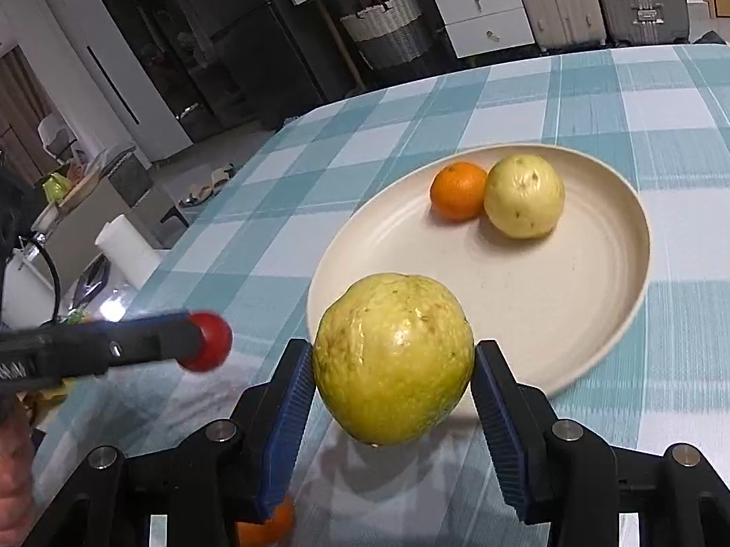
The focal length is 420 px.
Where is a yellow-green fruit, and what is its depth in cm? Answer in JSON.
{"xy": [393, 349], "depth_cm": 10.3}
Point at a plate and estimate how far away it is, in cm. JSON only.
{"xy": [562, 297], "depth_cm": 20.0}
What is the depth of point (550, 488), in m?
0.062
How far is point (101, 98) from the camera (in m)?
2.606
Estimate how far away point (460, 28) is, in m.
1.507
